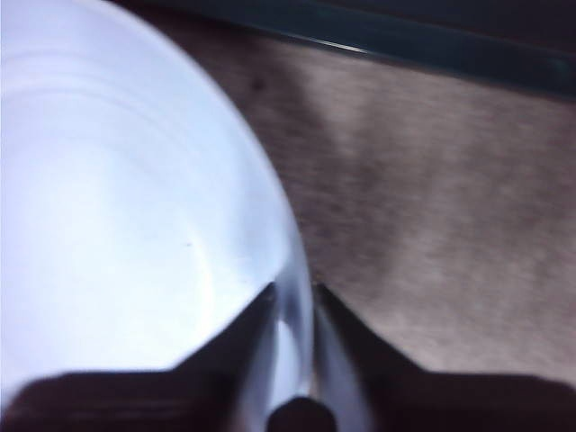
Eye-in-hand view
Does point column 150, row 350 lie farther from the camera than point column 552, row 97? Answer yes or no.
Answer: yes
Does point column 170, row 54 lie farther from the camera than point column 112, row 240? Answer yes or no.
Answer: no
What distance is point column 38, row 101 from the camera at? [centimetres]
Answer: 13.7 cm
What is the distance between the camera and point column 322, row 169? [centimetres]
Answer: 12.5 cm
Find the distance between point column 326, row 292 and the camera. [centimetres]
Answer: 12.2 cm
Please estimate how far point column 170, row 54 lies from point column 326, row 292. [centimetres]
Answer: 8.4 cm
Distance between point column 322, row 169 and point column 112, row 240 please
[centimetres]
Answer: 7.8 cm
